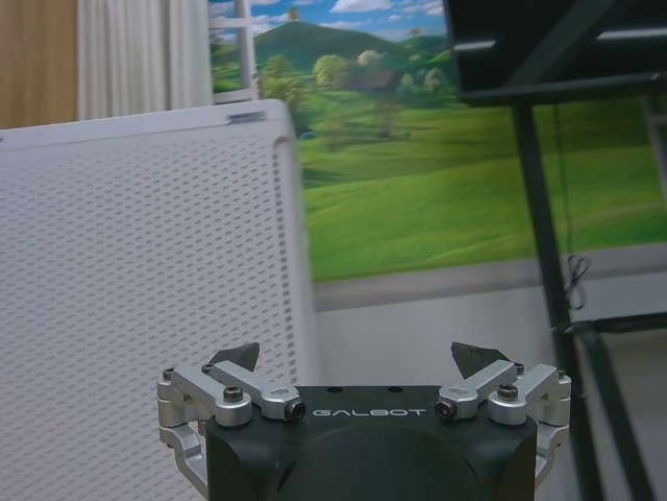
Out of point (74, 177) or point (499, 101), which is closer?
point (74, 177)

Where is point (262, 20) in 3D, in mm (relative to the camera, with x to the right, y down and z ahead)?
(-236, -771, 1331)

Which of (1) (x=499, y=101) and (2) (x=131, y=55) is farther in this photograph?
(2) (x=131, y=55)

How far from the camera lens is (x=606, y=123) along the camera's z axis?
1230 millimetres

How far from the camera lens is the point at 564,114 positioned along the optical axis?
1240 mm

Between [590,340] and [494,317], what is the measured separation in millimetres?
283

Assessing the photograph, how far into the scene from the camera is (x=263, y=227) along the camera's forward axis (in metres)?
0.69

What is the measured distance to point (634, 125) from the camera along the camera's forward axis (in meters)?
1.23

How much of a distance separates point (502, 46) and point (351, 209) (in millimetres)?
568

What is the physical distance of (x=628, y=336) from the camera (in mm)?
1135

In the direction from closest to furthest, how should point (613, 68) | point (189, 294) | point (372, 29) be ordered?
point (189, 294) → point (613, 68) → point (372, 29)

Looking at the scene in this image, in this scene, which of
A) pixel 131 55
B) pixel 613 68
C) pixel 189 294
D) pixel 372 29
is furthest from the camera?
pixel 372 29

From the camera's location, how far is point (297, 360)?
66.3 centimetres

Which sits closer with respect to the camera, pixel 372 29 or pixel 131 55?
pixel 131 55

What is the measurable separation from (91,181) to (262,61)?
80.1 centimetres

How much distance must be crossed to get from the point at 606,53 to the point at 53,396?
4.506ft

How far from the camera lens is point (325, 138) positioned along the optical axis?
126.2 cm

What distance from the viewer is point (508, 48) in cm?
99.7

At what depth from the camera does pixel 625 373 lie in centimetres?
112.8

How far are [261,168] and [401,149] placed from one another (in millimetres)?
659

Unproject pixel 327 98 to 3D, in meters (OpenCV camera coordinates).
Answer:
(-0.021, -0.493, 1.281)

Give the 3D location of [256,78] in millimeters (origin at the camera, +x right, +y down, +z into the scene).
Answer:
(-247, -565, 1301)

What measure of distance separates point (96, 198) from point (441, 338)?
912mm
